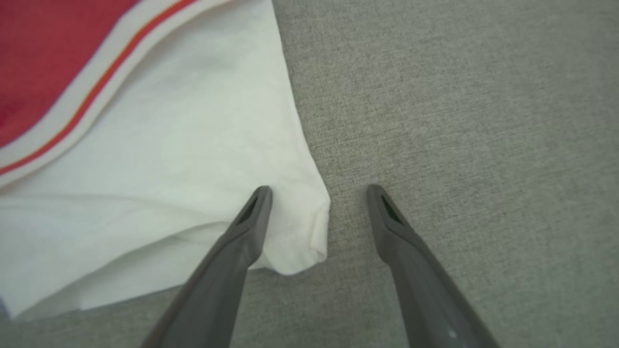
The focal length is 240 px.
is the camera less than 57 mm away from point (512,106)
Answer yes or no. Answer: No.
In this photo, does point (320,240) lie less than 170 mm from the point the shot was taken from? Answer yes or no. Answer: Yes.
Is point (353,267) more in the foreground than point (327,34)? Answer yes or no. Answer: Yes.
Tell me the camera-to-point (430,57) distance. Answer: About 115 mm.
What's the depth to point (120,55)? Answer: About 91 mm.
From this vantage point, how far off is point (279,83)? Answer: About 105 mm.
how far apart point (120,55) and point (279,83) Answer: About 63 mm.
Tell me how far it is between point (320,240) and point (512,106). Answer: About 109 mm.
